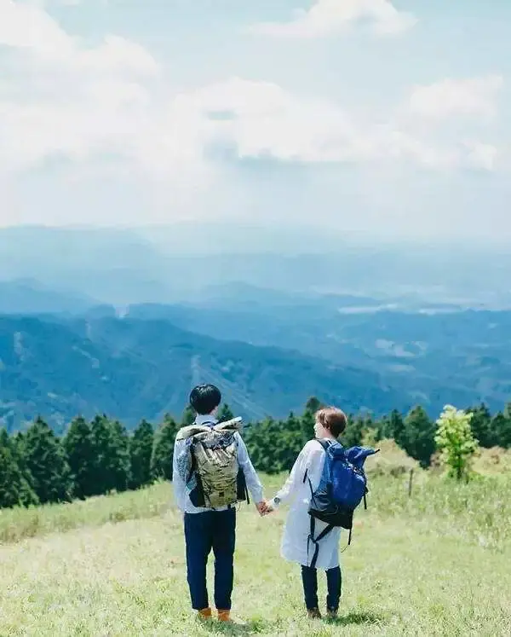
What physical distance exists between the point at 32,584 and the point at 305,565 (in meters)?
4.49

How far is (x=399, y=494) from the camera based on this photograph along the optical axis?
957 inches

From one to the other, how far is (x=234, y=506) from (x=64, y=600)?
2.96 m

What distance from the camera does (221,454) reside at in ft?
26.0

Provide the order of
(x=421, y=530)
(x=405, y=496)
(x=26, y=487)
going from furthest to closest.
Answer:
(x=26, y=487), (x=405, y=496), (x=421, y=530)

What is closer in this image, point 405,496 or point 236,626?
point 236,626

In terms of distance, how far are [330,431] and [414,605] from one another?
2648 millimetres

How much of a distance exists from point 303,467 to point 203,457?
1111 mm

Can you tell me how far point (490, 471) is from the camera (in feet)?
151

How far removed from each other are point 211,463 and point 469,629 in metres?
3.03

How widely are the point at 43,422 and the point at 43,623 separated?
66.6 metres

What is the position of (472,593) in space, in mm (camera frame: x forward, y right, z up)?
(10047, 2796, -3537)

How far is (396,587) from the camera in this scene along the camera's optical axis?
420 inches

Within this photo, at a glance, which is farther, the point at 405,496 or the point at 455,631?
the point at 405,496

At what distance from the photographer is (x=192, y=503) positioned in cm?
816

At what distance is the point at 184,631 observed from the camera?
7836mm

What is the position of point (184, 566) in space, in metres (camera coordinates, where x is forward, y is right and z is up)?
(12.80, -1.17, -4.07)

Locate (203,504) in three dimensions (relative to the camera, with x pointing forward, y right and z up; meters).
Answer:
(7.98, -0.54, -1.90)

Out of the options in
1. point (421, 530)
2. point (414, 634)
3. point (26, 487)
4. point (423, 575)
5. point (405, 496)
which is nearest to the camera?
point (414, 634)

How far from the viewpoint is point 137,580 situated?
36.4ft

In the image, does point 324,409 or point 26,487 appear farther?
point 26,487

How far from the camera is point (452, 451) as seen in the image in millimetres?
42438

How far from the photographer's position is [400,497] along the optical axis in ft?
77.7
